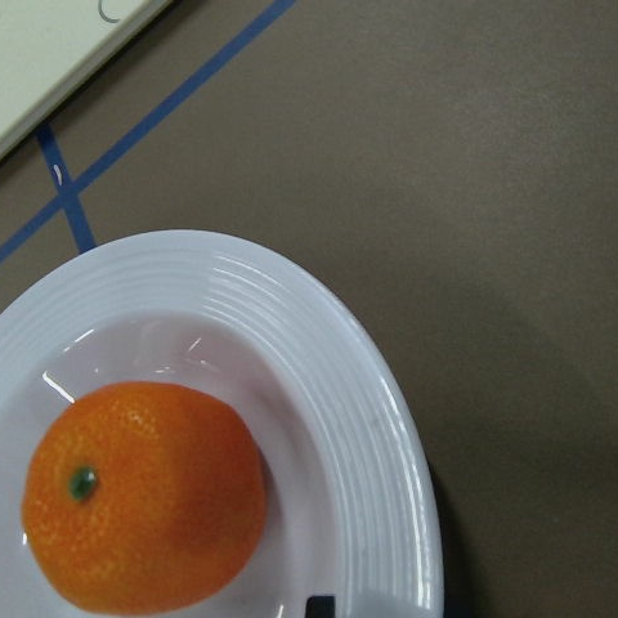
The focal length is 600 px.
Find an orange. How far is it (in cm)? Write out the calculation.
Location: (144, 509)
Endpoints: (23, 498), (264, 498)
Size in pixels = 264 − 23 = 241 px
Real size ≈ 6.7 cm
Distance = focal length × real size ÷ size in pixels = 600 × 6.7 ÷ 241 = 16.7 cm
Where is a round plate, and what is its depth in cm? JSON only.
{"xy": [207, 312], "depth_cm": 18.5}
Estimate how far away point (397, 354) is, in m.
0.204
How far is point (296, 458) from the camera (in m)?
0.179
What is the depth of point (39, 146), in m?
0.326
